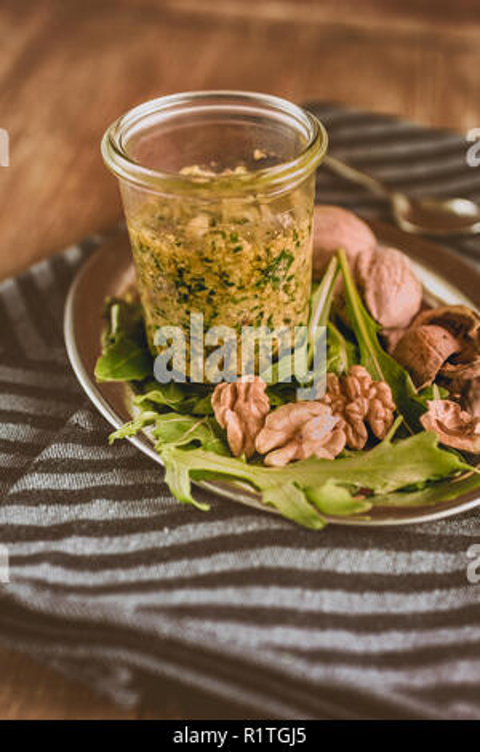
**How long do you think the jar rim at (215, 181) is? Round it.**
Approx. 7 centimetres.

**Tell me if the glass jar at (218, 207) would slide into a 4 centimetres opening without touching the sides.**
No.

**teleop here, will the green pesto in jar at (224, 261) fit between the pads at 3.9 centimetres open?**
No.

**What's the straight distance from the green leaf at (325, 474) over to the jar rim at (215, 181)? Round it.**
Approx. 9 centimetres.

